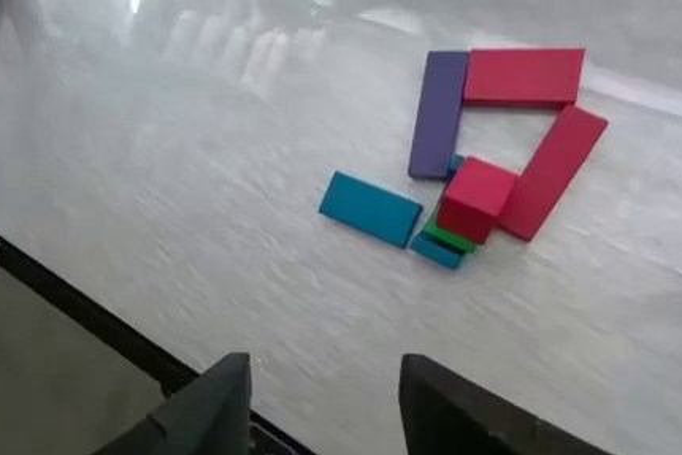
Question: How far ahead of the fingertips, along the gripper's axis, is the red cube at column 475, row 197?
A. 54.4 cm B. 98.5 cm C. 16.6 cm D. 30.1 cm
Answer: C.

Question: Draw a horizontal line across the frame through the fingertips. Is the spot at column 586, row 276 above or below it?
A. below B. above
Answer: B.

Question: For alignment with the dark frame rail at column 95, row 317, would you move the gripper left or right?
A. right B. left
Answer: B.

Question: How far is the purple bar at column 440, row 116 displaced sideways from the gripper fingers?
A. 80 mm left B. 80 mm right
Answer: B.

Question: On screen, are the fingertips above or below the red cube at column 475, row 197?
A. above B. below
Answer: B.

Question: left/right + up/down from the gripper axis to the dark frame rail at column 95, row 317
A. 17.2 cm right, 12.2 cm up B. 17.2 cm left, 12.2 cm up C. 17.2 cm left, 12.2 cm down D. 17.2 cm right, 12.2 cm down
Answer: C.

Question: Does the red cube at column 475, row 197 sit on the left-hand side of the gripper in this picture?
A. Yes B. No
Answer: B.

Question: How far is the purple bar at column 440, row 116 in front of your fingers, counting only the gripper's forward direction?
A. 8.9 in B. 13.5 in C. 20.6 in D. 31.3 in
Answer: A.

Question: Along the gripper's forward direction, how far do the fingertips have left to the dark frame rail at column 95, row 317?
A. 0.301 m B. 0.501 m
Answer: A.

